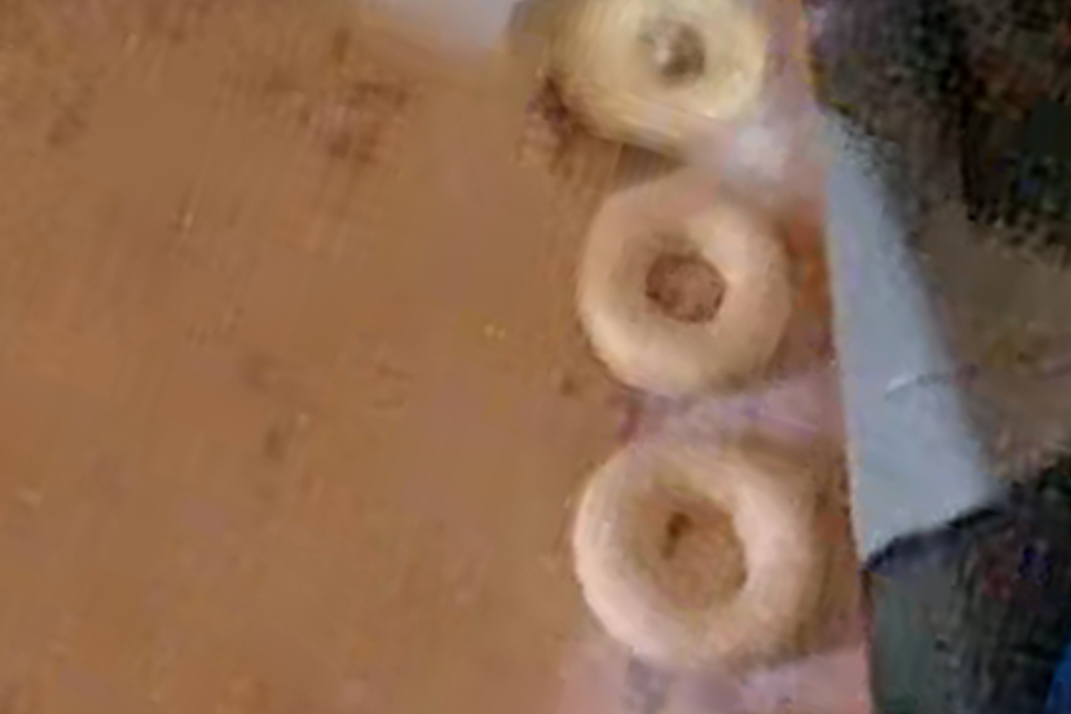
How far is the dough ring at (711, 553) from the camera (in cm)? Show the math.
Opposite edges: (570, 553), (824, 553)
Real size ~ 7.4 cm
Apparent size = 824 - 570 = 254 px
Focal length ~ 1950 px
Distance from the camera = focal length * real size / apparent size = 1950 * 7.4 / 254 = 56.8 cm
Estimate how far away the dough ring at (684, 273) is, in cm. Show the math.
Opposite edges: (680, 173), (680, 402)
Real size ~ 7.1 cm
Apparent size = 402 - 173 = 229 px
Distance from the camera = focal length * real size / apparent size = 1950 * 7.1 / 229 = 60.5 cm
